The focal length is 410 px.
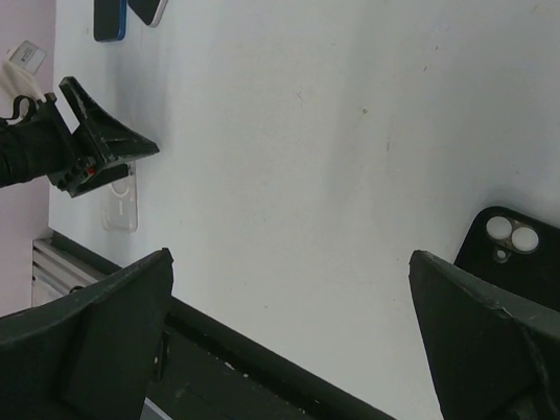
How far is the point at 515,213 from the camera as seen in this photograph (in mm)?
269

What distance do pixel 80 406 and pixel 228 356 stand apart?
40.0 cm

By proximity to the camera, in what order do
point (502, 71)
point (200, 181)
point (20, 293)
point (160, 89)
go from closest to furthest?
point (502, 71)
point (200, 181)
point (160, 89)
point (20, 293)

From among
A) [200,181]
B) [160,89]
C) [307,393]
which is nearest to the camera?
[307,393]

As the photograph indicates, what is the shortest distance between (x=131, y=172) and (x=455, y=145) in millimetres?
420

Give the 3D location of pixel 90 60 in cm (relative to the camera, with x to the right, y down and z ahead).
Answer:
(-27.8, -22.0, 60.6)

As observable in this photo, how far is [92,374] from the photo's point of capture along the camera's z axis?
92 mm

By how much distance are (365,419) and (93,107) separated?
0.42 m

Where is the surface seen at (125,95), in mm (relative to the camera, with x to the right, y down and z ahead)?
(-207, -154, 554)

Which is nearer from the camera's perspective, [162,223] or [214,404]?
[214,404]

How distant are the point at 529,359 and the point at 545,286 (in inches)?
9.02

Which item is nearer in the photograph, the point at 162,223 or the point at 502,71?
the point at 502,71

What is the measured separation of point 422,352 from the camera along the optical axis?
1.048 ft

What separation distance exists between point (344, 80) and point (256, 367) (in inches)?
12.06

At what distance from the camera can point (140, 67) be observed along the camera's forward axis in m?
0.53

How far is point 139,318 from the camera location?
0.12 meters

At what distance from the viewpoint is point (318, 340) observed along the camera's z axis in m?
0.38

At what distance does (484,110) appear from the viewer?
0.918ft

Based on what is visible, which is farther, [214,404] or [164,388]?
[164,388]

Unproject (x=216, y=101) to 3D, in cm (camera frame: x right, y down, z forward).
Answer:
(-6.8, -11.7, 44.6)

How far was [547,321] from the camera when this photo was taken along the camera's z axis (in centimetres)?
8.0

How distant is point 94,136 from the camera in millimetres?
431

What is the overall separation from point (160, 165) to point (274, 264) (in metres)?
0.21
